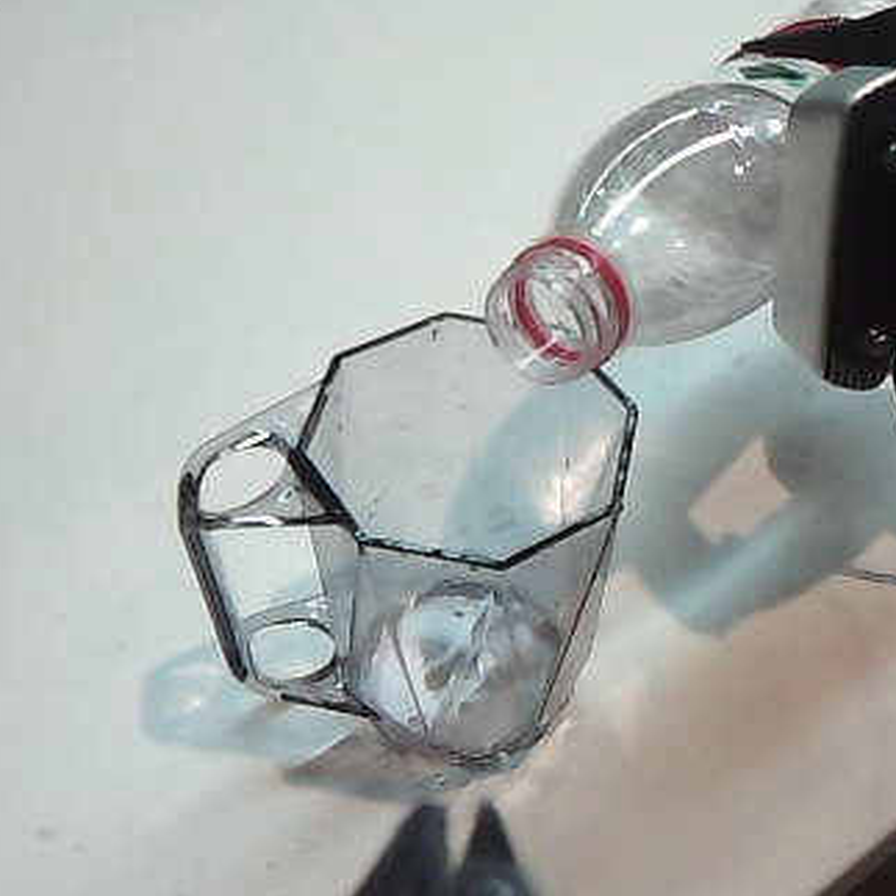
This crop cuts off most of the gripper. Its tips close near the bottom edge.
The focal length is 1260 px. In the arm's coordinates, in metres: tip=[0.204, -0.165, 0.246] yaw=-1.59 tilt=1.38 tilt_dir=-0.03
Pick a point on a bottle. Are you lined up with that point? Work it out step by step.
Bottle: at (656, 256)
Spot straight below the gripper: below the picture
Error right in the picture: about 0.030 m
Error up in the picture: about 0.205 m
Picture right, in the arm's axes = (cos(yaw), sin(yaw)) = (cos(-1.59), sin(-1.59)) = (-0.019, -1.000)
Picture up, in the arm's axes = (-sin(yaw), cos(yaw)) = (1.000, -0.019)
Move = error right * picture right + error up * picture up = 0.030 * (-0.019, -1.000) + 0.205 * (1.000, -0.019) = (0.204, -0.034) m
New position = tip + move = (0.204, -0.165) + (0.204, -0.034) = (0.408, -0.199) m
Length of the move = sqrt(0.204^2 + (-0.034)^2) = 0.207 m
Lined up (within 0.02 m)? 0.207 >= 0.02, so no
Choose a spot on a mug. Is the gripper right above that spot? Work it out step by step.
Mug: at (453, 486)
Spot straight below the gripper: below the picture
Error right in the picture: about -0.020 m
Error up in the picture: about 0.189 m
Picture right, in the arm's axes = (cos(yaw), sin(yaw)) = (cos(-1.59), sin(-1.59)) = (-0.019, -1.000)
Picture up, in the arm's axes = (-sin(yaw), cos(yaw)) = (1.000, -0.019)
Move = error right * picture right + error up * picture up = -0.020 * (-0.019, -1.000) + 0.189 * (1.000, -0.019) = (0.189, 0.016) m
New position = tip + move = (0.204, -0.165) + (0.189, 0.016) = (0.393, -0.149) m
Length of the move = sqrt(0.189^2 + 0.016^2) = 0.190 m
Lined up (within 0.02 m)? 0.190 >= 0.02, so no
